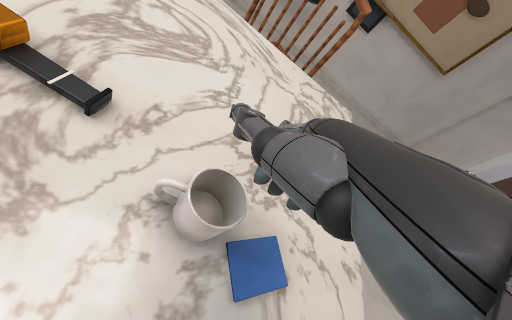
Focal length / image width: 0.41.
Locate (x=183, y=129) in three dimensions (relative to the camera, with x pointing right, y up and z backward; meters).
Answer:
(-0.132, 0.056, -0.398)

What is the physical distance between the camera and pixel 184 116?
0.413 metres

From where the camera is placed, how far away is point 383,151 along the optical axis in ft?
0.268

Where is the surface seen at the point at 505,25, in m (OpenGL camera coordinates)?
(2.401, 1.294, -2.101)

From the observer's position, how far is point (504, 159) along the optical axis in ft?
7.105

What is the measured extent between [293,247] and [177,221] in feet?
0.726

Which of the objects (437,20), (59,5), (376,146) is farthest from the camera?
(437,20)

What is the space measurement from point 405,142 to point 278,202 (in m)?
3.630

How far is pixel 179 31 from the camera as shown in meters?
0.532

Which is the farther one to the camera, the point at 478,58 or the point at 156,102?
the point at 478,58

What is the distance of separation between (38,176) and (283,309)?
0.372 m

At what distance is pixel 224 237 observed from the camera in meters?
0.341

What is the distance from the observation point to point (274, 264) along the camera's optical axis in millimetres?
359

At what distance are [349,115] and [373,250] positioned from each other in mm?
903

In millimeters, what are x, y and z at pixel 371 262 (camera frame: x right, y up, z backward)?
(35, -31, -66)

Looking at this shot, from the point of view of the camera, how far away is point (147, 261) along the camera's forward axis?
27.1 cm

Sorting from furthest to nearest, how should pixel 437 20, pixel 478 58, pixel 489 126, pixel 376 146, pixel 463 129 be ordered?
pixel 463 129 > pixel 489 126 > pixel 478 58 > pixel 437 20 > pixel 376 146

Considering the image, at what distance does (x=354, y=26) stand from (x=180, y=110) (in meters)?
0.760

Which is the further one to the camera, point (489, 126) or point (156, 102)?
point (489, 126)

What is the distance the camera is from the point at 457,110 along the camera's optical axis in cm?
279.6

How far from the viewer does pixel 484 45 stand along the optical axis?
2236 mm

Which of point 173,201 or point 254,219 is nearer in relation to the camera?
point 173,201

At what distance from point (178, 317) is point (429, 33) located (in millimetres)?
3178
